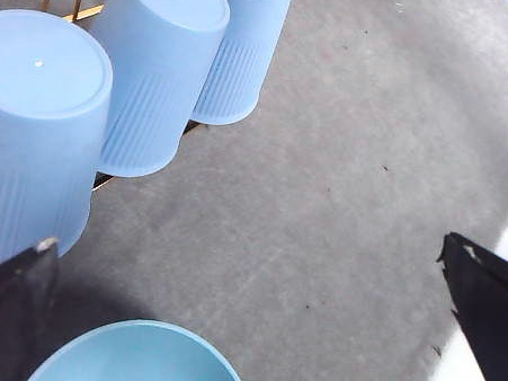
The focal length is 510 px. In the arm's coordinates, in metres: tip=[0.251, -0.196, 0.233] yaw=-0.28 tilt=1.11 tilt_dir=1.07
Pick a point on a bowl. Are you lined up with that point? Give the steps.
Bowl: at (136, 365)
Spot straight below the gripper: below the picture
Error right in the picture ~ 0.011 m
Error up in the picture ~ 0.026 m
Picture right, in the arm's axes = (cos(yaw), sin(yaw)) = (cos(-0.28), sin(-0.28)) = (0.961, -0.276)
Picture up, in the arm's axes = (-sin(yaw), cos(yaw)) = (0.276, 0.961)
Move = error right * picture right + error up * picture up = 0.011 * (0.961, -0.276) + 0.026 * (0.276, 0.961) = (0.018, 0.022) m
Goal = tip + move = (0.251, -0.196) + (0.018, 0.022) = (0.269, -0.174) m
Distance to move = sqrt(0.018**2 + 0.022**2) = 0.028 m
Lined up (within 0.02 m)? 0.028 >= 0.02, so no
